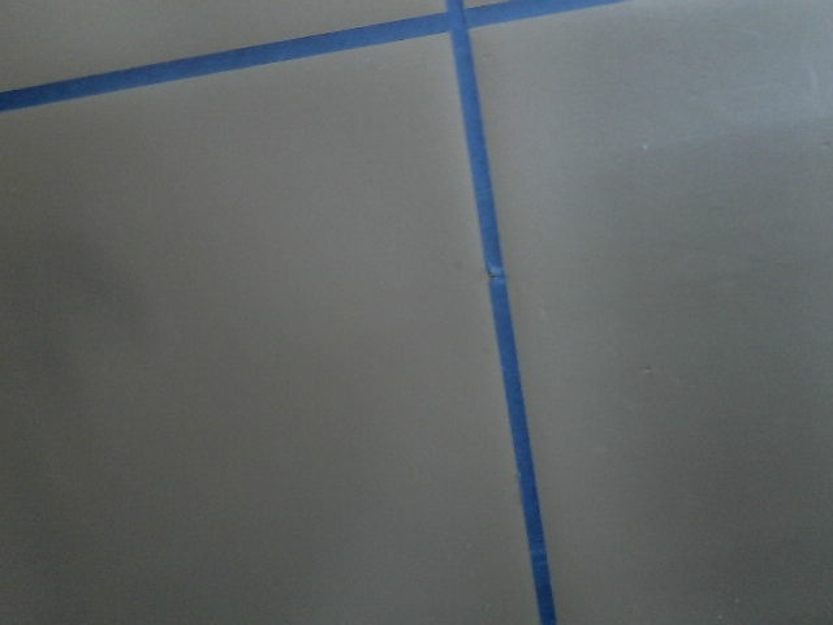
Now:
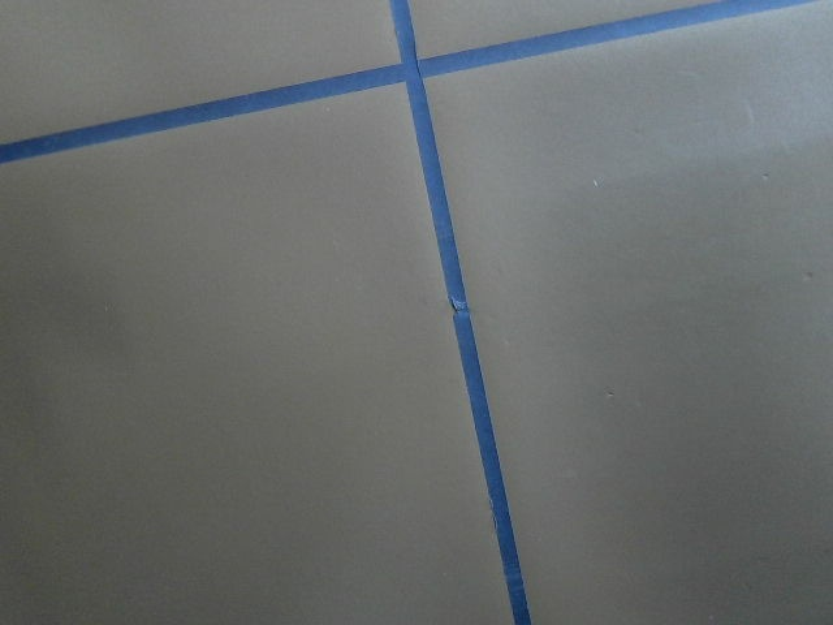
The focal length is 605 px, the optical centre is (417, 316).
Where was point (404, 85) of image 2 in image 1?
[448, 35]
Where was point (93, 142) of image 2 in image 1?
[120, 87]
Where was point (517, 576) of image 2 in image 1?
[542, 550]
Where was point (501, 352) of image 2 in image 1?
[537, 322]
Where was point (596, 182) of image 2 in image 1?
[646, 147]
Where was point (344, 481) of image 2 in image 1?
[369, 447]
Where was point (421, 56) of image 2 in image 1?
[467, 5]
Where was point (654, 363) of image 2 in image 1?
[695, 340]
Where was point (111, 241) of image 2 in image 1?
[137, 192]
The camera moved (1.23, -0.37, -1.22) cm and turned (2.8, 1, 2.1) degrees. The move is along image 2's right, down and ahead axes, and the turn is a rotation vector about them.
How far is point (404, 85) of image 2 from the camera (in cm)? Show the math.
In image 1: (448, 35)
Lens distortion: small
Without the rotation = (448, 35) rotated by (-2.8, -1, -2.1) degrees = (427, 70)
Disparity in x = 427 - 404 = 23 px
Pixels from centre = 427 - 417 = 10 px
Depth = (focal length * move right - pixels from centre * move ahead) / disparity = (605 * 1.23 - 10 * (-1.22)) / 23 = (744.15 - (-12.2)) / 23 = 756.35 / 23 = 32.9 cm
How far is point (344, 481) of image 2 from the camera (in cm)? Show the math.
In image 1: (369, 447)
Lens distortion: small
Without the rotation = (369, 447) rotated by (-2.8, -1, -2.1) degrees = (363, 480)
Disparity in x = 363 - 344 = 19 px
Pixels from centre = 363 - 417 = -54 px
Depth = (focal length * move right - pixels from centre * move ahead) / disparity = (605 * 1.23 - (-54) * (-1.22)) / 19 = (744.15 - 65.88) / 19 = 678.27 / 19 = 35.7 cm
